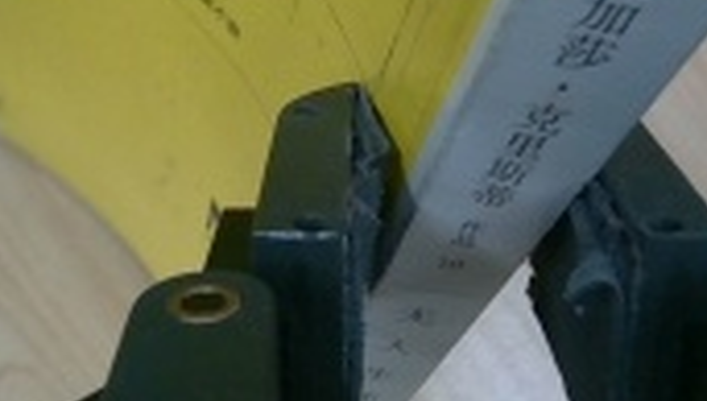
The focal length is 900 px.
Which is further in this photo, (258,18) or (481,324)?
(481,324)

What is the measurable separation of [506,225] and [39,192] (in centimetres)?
20.5

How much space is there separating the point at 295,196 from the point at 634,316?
0.099 feet

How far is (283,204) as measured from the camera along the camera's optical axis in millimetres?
77

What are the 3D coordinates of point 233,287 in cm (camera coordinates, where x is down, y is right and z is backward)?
(0.7, -0.9, -7.2)

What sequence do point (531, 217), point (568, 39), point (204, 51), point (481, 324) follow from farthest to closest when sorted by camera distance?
point (481, 324) > point (204, 51) > point (531, 217) > point (568, 39)

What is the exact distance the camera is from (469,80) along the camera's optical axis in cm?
6.8

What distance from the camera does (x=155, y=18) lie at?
0.165m

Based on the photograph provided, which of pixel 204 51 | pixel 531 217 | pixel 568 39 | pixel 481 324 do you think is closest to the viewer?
pixel 568 39

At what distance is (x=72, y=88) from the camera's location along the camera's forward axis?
8.15 inches

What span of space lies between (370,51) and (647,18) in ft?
0.125

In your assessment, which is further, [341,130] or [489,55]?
[341,130]

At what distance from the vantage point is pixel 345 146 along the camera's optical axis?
3.38 inches

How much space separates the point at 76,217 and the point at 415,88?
19.7cm

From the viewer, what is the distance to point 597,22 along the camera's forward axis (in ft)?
0.203

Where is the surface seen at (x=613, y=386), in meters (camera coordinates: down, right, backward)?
(0.016, 0.022, -0.079)

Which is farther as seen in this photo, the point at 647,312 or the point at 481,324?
the point at 481,324

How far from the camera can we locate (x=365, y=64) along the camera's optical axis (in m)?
0.096

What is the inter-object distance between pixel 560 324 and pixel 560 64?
0.031 meters

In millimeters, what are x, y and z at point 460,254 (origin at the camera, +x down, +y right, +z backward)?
(5, 11, -89)

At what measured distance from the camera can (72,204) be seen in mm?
259

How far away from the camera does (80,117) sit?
0.708 ft

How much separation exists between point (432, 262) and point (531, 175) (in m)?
0.017
